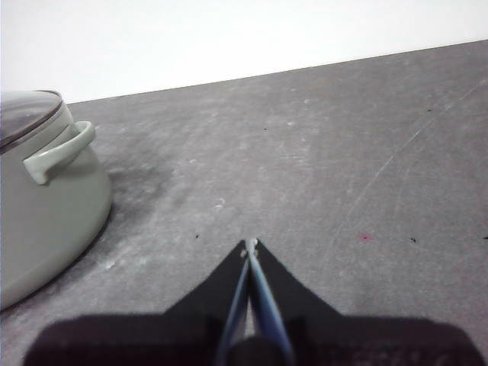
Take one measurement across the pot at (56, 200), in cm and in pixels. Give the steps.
Real span ≈ 18.9 cm
Edge pixels: (55, 92), (55, 274)
Span in the image = 274 - 92 = 182 px
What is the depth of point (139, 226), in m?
0.378
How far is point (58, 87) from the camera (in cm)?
90.0
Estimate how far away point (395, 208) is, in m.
0.314
